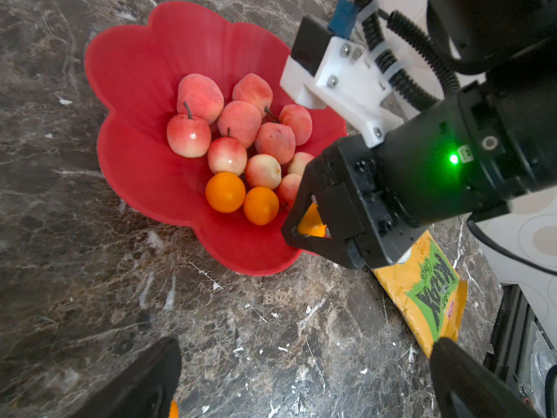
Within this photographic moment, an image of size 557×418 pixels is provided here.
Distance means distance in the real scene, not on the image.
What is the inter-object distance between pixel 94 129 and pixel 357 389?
0.321m

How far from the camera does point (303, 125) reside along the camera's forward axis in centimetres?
28.3

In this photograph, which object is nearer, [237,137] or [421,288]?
[237,137]

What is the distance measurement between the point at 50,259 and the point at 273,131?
190 mm

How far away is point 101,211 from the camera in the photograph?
0.203 m

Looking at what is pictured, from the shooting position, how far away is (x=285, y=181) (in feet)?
0.843

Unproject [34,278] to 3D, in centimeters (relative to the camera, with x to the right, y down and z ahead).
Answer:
(-14.8, 4.0, 17.4)

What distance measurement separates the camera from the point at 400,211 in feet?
0.440

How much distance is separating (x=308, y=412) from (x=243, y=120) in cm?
24.9

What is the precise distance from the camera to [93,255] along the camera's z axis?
0.191m

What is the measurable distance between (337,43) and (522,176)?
0.379ft

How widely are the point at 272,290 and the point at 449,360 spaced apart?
0.176 m

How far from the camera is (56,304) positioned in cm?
17.4

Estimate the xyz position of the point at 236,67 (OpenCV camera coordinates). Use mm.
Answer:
(-44, -147, 289)

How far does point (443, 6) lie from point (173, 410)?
229mm

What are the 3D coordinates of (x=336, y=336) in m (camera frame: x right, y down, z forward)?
(0.060, 0.121, 0.257)

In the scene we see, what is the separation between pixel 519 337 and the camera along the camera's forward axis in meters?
0.434

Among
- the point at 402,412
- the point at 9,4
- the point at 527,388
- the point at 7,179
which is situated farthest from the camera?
the point at 527,388

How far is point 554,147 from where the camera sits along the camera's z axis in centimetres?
8.3

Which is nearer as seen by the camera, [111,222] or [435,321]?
[111,222]

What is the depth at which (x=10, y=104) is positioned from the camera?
7.89 inches

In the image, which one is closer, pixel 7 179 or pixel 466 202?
pixel 466 202

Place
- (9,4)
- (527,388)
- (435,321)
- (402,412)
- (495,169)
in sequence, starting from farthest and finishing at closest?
(527,388) → (435,321) → (402,412) → (9,4) → (495,169)
